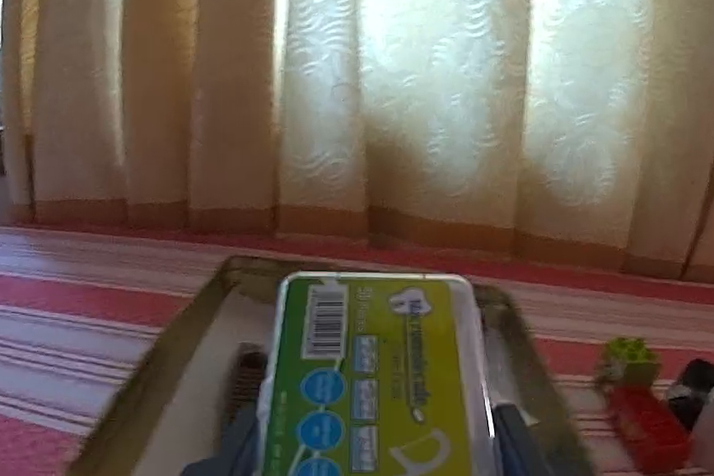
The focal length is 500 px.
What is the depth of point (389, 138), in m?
0.501
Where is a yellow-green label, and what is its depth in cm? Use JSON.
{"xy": [367, 444], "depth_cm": 9.9}
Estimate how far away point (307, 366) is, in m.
0.112
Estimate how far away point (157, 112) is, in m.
0.437
